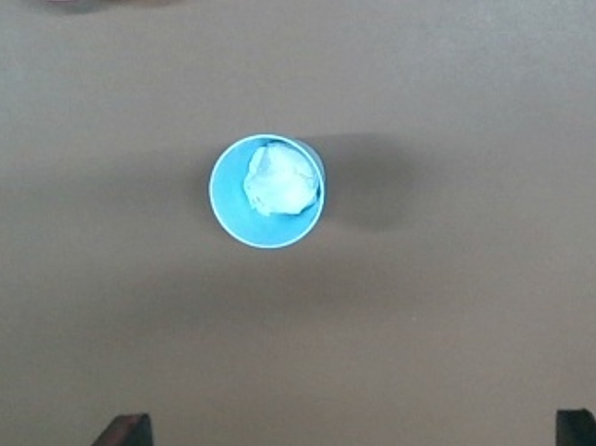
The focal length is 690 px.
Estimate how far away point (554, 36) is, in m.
0.511
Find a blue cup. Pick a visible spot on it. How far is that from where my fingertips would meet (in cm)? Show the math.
Where the fingertips would meet: at (357, 420), depth ≈ 16.4 cm
Blue cup: at (262, 230), depth ≈ 49.7 cm
Forward = object depth - fingertip depth = 49.7 - 16.4 = 33.3 cm
Right of the fingertips ≈ -9.0 cm
Down from the fingertips ≈ -1.6 cm
Straight-line distance = sqrt(forward^2 + right^2 + down^2) = sqrt(33.3^2 + (-9.0)^2 + (-1.6)^2) = 34.5 cm
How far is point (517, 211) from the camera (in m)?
0.531
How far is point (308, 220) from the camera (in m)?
0.486
